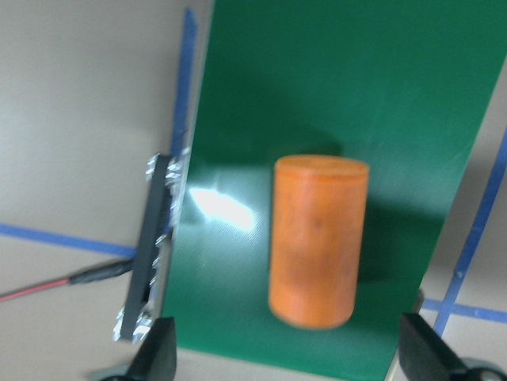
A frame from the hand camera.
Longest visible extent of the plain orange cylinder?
~9.1 cm.
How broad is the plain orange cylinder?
~4.8 cm.
